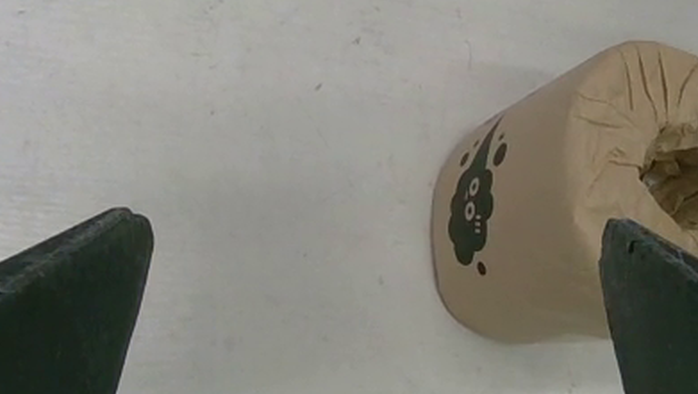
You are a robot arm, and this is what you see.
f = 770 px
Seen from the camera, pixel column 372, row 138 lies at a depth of 35.8 centimeters.
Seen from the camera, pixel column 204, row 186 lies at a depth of 31.7 centimeters.
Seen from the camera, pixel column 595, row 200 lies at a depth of 25.8 centimeters.
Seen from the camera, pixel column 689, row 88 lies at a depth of 28.4 centimeters.
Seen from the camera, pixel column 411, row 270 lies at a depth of 35.0 centimeters.
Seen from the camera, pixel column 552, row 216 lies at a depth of 26.5 centimeters.
